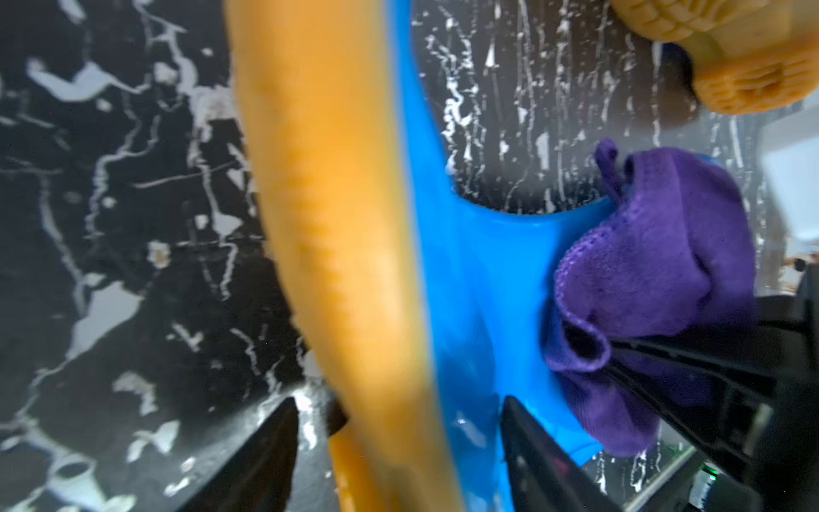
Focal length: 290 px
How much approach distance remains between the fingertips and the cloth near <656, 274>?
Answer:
50 millimeters.
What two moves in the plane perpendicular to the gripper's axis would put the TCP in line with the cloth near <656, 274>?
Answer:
117 millimeters right / 20 millimeters up.
